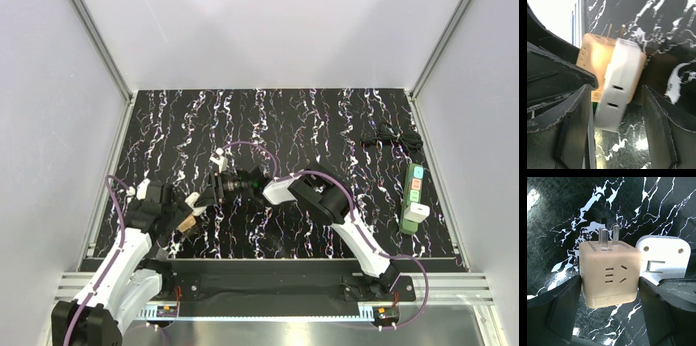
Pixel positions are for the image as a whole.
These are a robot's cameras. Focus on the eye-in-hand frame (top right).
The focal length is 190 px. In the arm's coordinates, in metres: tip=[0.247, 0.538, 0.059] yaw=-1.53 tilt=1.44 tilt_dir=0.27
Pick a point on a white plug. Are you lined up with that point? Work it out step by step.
White plug: at (618, 81)
Going straight down, the gripper lands at: (619, 89)
Gap right in the picture ≈ 0.001 m
Gap up in the picture ≈ 0.006 m
Picture right, in the arm's axes = (cos(yaw), sin(yaw)) = (cos(-1.53), sin(-1.53)) = (0.041, -0.999)
Picture up, in the arm's axes = (-sin(yaw), cos(yaw)) = (0.999, 0.041)
Move = gap right × picture right + gap up × picture up = 0.001 × (0.041, -0.999) + 0.006 × (0.999, 0.041) = (0.006, -0.001) m
Goal = tip + move = (0.247, 0.538) + (0.006, -0.001) = (0.253, 0.537) m
Distance to move = √(0.006² + (-0.001)²) = 0.006 m
Lined up (within 0.02 m)? 0.006 < 0.02, so yes
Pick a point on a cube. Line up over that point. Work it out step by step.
Cube: at (588, 55)
Going straight down, the gripper lands at: (619, 89)
Gap right in the picture ≈ -0.028 m
Gap up in the picture ≈ 0.039 m
Picture right, in the arm's axes = (cos(yaw), sin(yaw)) = (cos(-1.53), sin(-1.53)) = (0.041, -0.999)
Picture up, in the arm's axes = (-sin(yaw), cos(yaw)) = (0.999, 0.041)
Move = gap right × picture right + gap up × picture up = -0.028 × (0.041, -0.999) + 0.039 × (0.999, 0.041) = (0.038, 0.030) m
Goal = tip + move = (0.247, 0.538) + (0.038, 0.030) = (0.285, 0.568) m
Distance to move = √(0.038² + 0.030²) = 0.048 m
Already lined up (within 0.02 m)? 0.048 ≥ 0.02, so no
